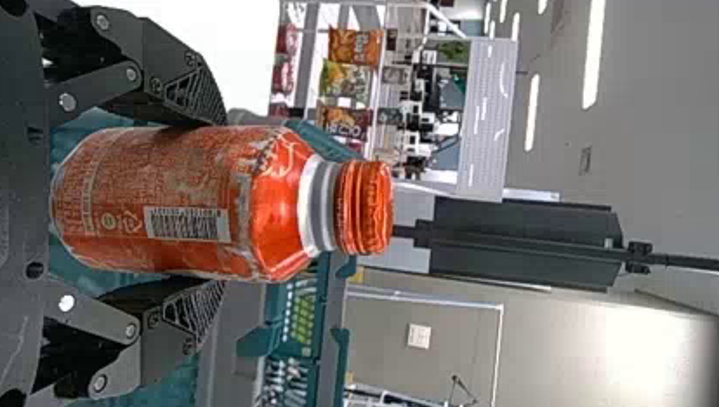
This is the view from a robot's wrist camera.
Question: Calculate the distance from the spot at pixel <322, 79> to the spot at pixel <613, 60>. (Unit: metres) Number only.
Answer: 3.46

Question: Find the depth of the spot at pixel <683, 202>. (Unit: metres) Number only.
Answer: 2.44

Question: Depth estimate for the spot at pixel <441, 80>, please. (Unit: metres) Number only.
Answer: 7.94

Question: Ranking the spot at pixel <664, 115> and the spot at pixel <627, 80> by distance from the camera, which comes out farther?
Answer: spot at pixel <627, 80>

Question: Find which of the spot at pixel <322, 79> and the spot at pixel <716, 146> lies farther from the camera.
Answer: spot at pixel <716, 146>

Question: Would you say the spot at pixel <613, 60> sits under 5 m away from the camera?
Answer: Yes

Question: Straight-line distance, the spot at pixel <627, 80> to the spot at pixel <716, 146>? (Unit: metres) Number only.
Answer: 1.37

Question: how far away is the spot at pixel <664, 115> from the spot at pixel <683, 202>
(Unit: metres) Number only.
Answer: 0.77

